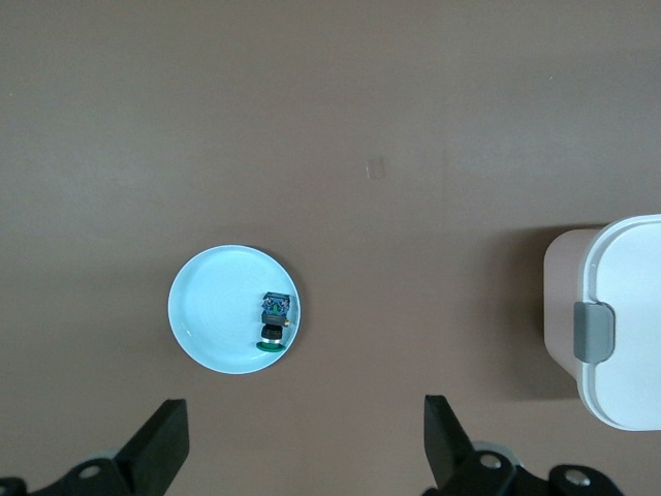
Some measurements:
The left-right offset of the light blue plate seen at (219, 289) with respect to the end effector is 15.3 cm to the left.
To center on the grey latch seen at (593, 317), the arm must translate right.
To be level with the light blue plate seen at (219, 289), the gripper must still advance 40.5 cm.
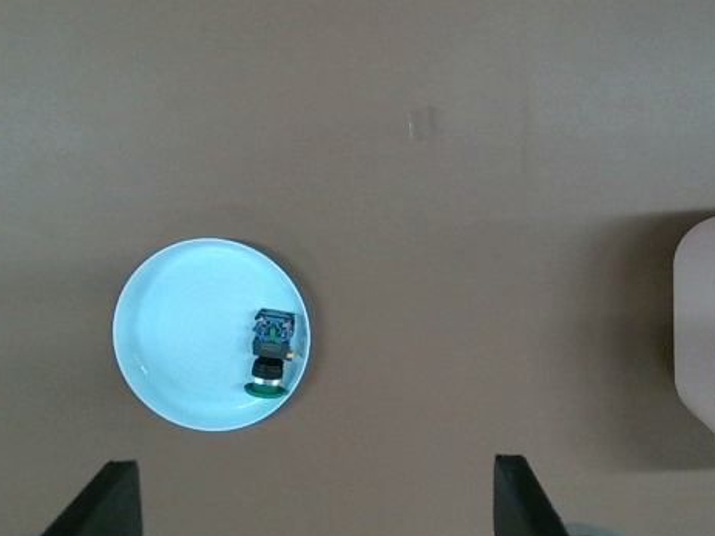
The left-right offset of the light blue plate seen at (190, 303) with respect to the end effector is 15.1 cm to the left.
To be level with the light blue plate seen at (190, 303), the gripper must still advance 40.6 cm.
